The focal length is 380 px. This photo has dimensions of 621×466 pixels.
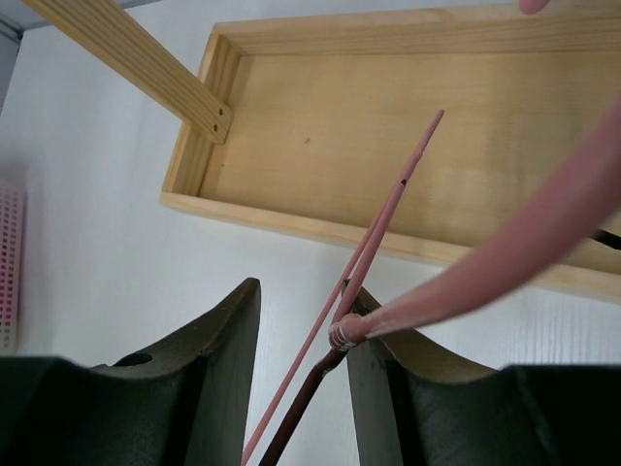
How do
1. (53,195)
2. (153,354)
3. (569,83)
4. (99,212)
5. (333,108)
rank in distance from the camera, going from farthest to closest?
(53,195), (99,212), (333,108), (569,83), (153,354)

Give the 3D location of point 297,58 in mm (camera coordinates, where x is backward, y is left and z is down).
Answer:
(-464, 16, -217)

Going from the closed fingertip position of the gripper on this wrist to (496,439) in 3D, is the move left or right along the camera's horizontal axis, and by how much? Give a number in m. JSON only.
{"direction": "right", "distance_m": 0.023}

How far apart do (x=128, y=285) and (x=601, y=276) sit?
50.8cm

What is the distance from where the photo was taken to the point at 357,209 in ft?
1.295

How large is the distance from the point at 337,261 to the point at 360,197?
71 mm

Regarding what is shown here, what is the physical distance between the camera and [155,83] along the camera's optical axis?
0.374 meters

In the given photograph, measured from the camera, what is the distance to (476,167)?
35.7 cm

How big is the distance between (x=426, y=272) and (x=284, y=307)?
0.498 ft

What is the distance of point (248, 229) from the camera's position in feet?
1.463

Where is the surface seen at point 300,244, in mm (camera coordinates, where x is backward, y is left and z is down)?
(-417, 11, 9)

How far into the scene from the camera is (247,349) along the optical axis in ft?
0.394

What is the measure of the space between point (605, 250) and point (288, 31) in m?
0.379

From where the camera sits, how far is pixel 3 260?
1.849 ft

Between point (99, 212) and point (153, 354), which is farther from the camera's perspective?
point (99, 212)

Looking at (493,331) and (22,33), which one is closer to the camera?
(493,331)

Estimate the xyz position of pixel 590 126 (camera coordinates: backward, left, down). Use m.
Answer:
(-0.327, -0.244, -0.095)

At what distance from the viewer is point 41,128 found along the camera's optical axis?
654mm

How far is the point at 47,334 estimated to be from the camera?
0.546 metres

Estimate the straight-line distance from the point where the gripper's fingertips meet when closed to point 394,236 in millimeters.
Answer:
198

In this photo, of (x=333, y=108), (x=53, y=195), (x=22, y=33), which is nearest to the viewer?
(x=333, y=108)

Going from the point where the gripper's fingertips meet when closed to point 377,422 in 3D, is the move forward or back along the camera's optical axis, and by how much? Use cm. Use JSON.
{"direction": "back", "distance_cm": 6.5}

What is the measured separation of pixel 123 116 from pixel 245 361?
1.884 feet

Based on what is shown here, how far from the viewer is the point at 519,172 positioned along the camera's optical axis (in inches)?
13.43

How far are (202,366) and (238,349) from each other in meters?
0.032

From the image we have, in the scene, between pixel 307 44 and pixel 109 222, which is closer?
pixel 307 44

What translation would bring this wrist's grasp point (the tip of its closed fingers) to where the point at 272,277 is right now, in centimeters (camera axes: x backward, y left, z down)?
(-27.3, 3.9, 2.5)
